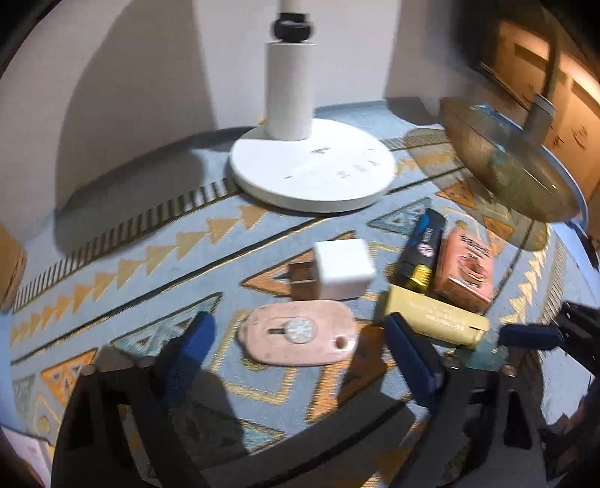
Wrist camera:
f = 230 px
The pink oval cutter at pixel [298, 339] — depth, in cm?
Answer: Approximately 10.6 cm
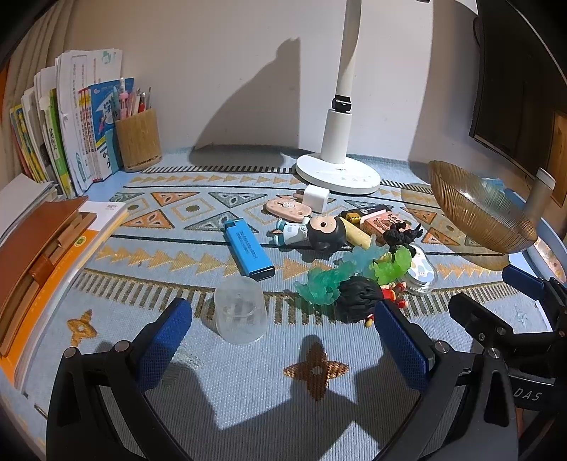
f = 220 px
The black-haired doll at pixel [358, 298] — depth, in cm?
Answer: Approximately 14.6 cm
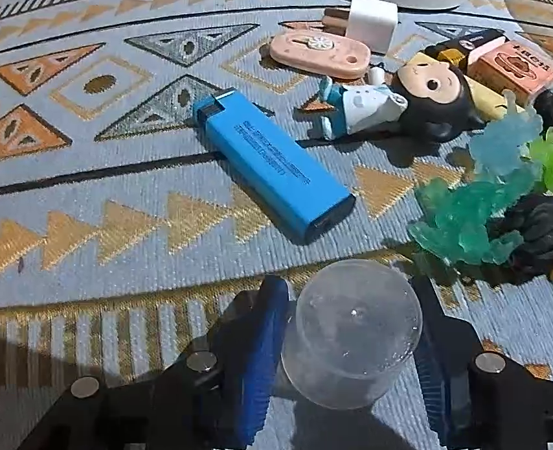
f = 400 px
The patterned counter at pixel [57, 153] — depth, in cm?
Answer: Approximately 16.6 cm
